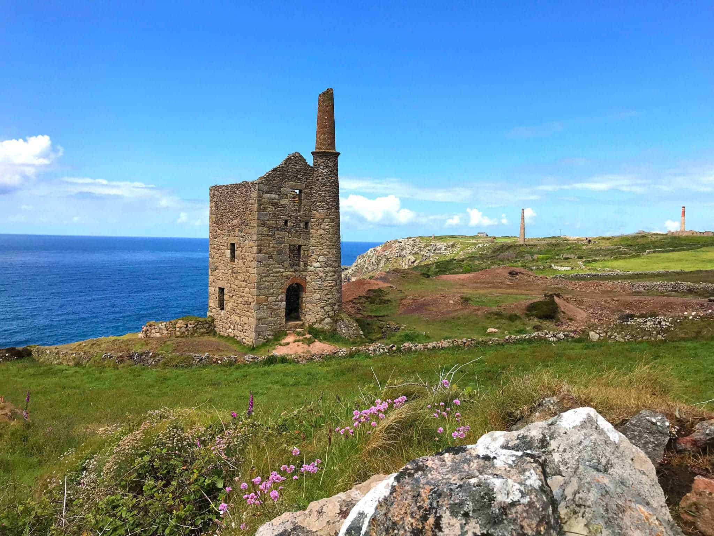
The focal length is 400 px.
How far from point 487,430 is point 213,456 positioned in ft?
12.1

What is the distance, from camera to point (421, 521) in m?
2.24

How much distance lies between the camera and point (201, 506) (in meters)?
5.00

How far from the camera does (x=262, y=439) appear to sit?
19.1 feet

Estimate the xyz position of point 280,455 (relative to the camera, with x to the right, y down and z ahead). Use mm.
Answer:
(-1038, 2535, 5387)

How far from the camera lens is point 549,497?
2.33 meters

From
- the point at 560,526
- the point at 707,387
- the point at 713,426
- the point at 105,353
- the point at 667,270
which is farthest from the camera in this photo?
the point at 667,270

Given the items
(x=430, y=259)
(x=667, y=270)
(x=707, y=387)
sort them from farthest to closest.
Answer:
(x=430, y=259) → (x=667, y=270) → (x=707, y=387)

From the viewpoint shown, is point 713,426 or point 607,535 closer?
point 607,535

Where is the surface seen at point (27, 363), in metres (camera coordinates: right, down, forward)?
(-16.73, 4.86, 20.27)

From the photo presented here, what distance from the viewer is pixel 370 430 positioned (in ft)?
17.4

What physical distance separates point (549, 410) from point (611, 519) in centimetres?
226

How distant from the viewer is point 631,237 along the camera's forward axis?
71.2 metres

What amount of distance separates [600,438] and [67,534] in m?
5.85

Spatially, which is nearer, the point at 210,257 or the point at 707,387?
the point at 707,387

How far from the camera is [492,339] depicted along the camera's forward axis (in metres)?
19.2

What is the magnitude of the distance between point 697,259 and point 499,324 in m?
33.0

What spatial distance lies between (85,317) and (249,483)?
65.7 m

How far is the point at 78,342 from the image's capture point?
22609mm

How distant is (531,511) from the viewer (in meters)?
2.20

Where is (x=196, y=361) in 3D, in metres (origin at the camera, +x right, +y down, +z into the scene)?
(-7.74, 4.50, 19.27)

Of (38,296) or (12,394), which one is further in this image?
(38,296)

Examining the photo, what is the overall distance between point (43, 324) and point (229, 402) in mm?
56044
